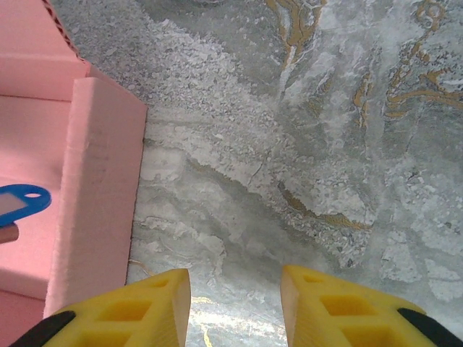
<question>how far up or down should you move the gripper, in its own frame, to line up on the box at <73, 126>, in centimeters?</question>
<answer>up: 4.7cm</answer>
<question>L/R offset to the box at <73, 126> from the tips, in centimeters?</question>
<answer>left: 5.1cm</answer>
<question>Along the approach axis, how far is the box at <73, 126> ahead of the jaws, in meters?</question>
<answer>0.018m</answer>
